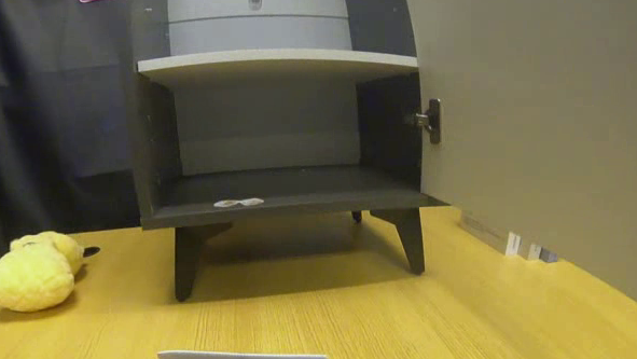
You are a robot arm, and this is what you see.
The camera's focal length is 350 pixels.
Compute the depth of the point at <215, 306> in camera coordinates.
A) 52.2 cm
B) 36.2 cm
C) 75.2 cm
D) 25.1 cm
B)

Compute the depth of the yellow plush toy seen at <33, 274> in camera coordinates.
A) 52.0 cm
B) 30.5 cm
B)

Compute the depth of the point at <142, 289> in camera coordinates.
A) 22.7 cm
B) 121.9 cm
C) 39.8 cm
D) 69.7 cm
C)

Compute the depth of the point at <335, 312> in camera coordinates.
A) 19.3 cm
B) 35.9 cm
B)

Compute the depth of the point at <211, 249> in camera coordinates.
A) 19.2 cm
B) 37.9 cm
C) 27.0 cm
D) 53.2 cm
D)

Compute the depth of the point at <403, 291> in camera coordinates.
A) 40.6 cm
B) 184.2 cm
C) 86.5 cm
A)

